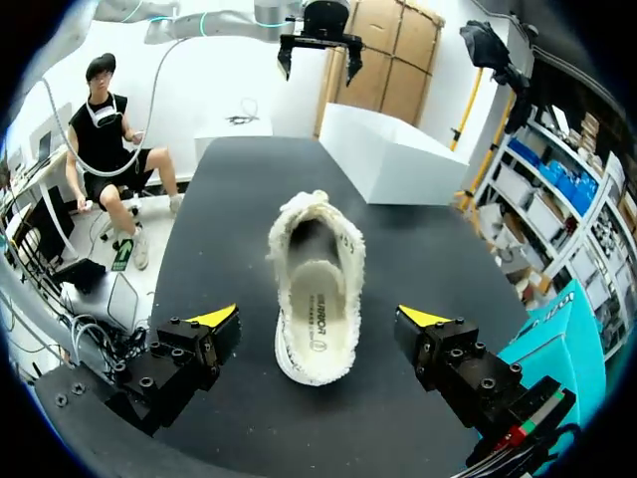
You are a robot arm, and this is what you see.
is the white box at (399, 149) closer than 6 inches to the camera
no
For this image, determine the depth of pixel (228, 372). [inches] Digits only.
6.5
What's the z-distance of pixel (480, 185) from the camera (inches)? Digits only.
71.1
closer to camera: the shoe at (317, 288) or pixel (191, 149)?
shoe at (317, 288)
